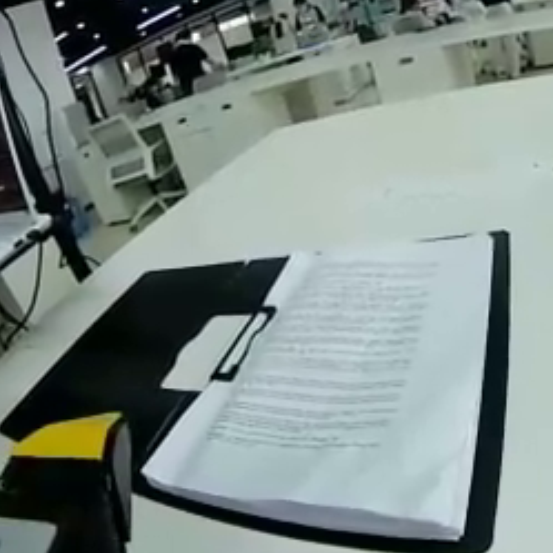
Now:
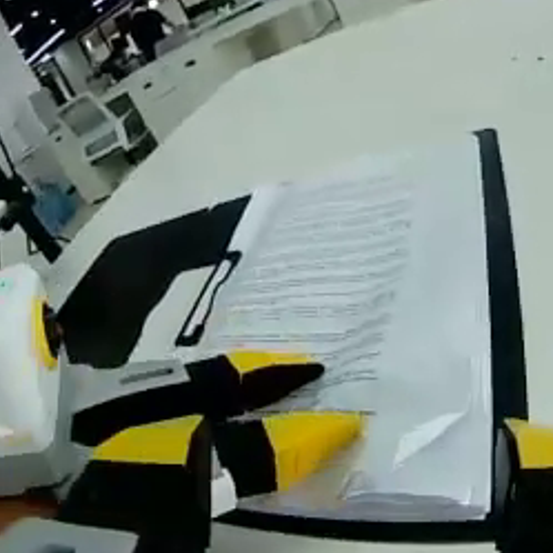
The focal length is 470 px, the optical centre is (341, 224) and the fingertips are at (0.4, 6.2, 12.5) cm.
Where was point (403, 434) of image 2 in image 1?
[402, 469]
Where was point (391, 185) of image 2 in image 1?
[413, 270]
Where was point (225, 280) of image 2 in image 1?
[261, 330]
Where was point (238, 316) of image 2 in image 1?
[270, 361]
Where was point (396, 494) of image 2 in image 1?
[390, 514]
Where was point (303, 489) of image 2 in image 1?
[312, 504]
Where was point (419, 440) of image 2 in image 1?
[416, 475]
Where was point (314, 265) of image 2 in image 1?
[339, 327]
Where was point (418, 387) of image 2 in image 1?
[419, 435]
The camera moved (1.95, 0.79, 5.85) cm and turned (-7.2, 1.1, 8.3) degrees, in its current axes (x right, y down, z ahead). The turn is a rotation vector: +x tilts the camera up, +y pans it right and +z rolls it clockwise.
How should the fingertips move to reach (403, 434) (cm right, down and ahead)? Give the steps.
Same point in image 1: (402, 469)
Lens distortion: too large to triangulate
Estimated depth ≈ 18.5 cm
Right of the camera ≈ 2.6 cm
Down from the camera ≈ 8.9 cm
From the fingertips = (right, down, depth) - fingertips = (2.6, 8.9, 18.5) - (0.4, 6.2, 12.5) = (2.2, 2.7, 6.0) cm
Between the fingers? no
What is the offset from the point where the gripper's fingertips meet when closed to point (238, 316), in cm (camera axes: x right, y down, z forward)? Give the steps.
Same point in image 1: (270, 361)
Lens distortion: small
With the camera's turn undone = (270, 361) rotated by (7.2, -1.1, -8.3) degrees = (279, 308)
Disparity in x = 279 - 238 = 41 px
Pixels from centre = 279 - 341 = -62 px
Depth = (focal length · move right - pixels from centre · move ahead) / disparity = (470 · 1.95 - (-62) · 5.85) / 41 = (916.5 - (-362.7)) / 41 = 1279.2 / 41 = 31.2 cm
Right of the camera ≈ -7.1 cm
Down from the camera ≈ 6.3 cm
From the fingertips = (right, down, depth) - fingertips = (-7.1, 6.3, 31.2) - (0.4, 6.2, 12.5) = (-7.5, 0.1, 18.7) cm
Between the fingers? no
